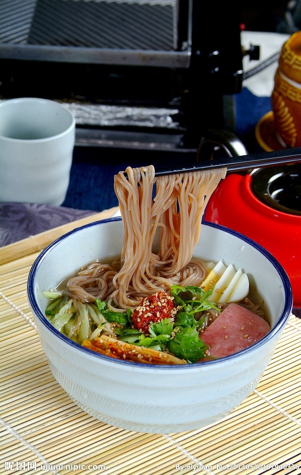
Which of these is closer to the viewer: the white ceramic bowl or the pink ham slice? the white ceramic bowl
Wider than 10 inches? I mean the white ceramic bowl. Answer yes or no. no
